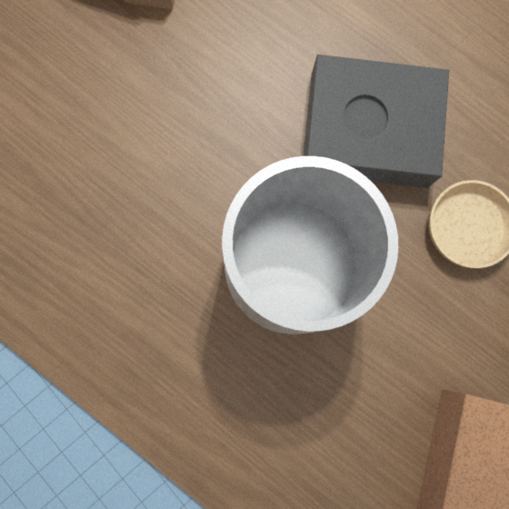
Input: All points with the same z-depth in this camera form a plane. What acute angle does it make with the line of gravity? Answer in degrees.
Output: 82
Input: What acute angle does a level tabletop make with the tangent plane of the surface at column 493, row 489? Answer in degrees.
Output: 0
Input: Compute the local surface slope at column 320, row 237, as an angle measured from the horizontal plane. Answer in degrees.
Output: 0
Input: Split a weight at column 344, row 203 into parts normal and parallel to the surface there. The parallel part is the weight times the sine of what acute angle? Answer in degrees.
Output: 90
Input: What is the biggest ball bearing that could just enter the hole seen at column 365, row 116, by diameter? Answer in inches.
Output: 1.1
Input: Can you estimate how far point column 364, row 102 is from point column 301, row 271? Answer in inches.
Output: 4.3
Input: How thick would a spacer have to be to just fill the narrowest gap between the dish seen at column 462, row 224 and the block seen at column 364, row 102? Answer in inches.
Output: 0.3
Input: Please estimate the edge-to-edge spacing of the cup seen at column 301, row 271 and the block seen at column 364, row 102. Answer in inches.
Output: 0.6
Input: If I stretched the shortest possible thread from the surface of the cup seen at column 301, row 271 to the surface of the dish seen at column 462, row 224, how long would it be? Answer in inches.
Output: 1.7
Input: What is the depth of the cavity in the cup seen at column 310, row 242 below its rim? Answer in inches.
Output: 3.3
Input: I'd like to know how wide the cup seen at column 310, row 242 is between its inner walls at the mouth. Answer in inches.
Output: 3.0
